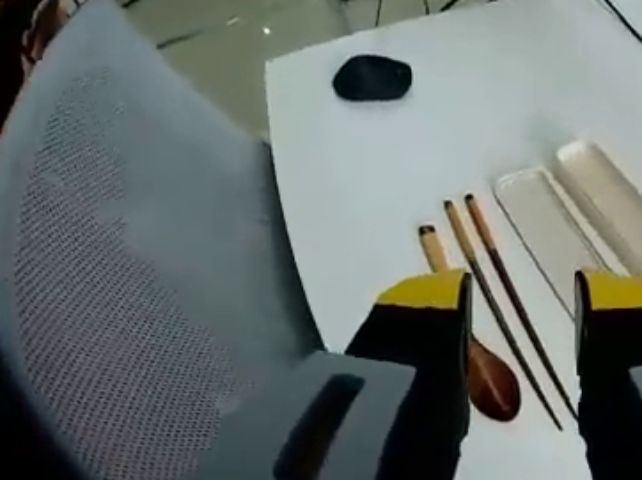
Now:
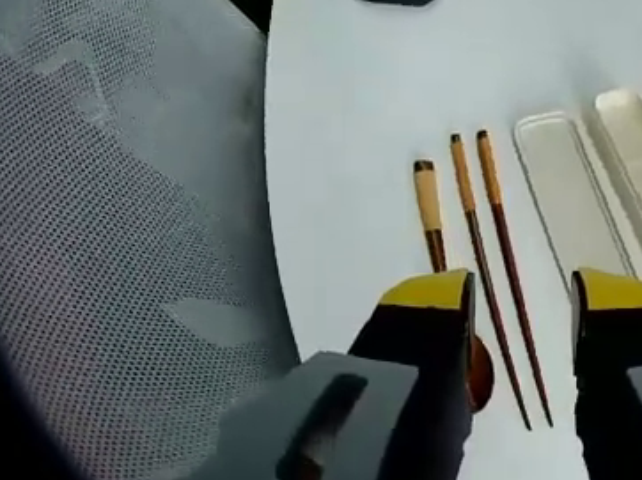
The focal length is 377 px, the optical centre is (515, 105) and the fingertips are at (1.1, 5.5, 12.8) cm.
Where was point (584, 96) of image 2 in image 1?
[547, 150]
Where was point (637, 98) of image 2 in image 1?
[592, 143]
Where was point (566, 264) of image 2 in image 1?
[560, 288]
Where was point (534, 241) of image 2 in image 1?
[529, 273]
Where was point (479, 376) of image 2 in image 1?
[508, 392]
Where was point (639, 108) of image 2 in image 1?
[595, 152]
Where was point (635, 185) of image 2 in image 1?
[604, 213]
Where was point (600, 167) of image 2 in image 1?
[571, 204]
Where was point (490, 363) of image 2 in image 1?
[516, 383]
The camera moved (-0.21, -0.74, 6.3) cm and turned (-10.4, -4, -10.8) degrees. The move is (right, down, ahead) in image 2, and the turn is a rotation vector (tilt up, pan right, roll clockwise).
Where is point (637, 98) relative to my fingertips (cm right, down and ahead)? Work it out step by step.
Match in image 1: (592, 143)
Lens distortion: too large to triangulate
Estimated depth ≈ 32.8 cm
Right of the camera ≈ 11.0 cm
Down from the camera ≈ -0.7 cm
Offset = (right, down, depth) - fingertips = (11.0, -0.7, 32.8) - (1.1, 5.5, 12.8) = (9.9, -6.2, 20.0) cm
Between the fingers? no
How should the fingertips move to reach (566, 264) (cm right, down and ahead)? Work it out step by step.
Match in image 1: (560, 288)
Lens distortion: too large to triangulate
Estimated depth ≈ 25.7 cm
Right of the camera ≈ 3.7 cm
Down from the camera ≈ 11.7 cm
Offset = (right, down, depth) - fingertips = (3.7, 11.7, 25.7) - (1.1, 5.5, 12.8) = (2.6, 6.2, 12.9) cm
Between the fingers? no
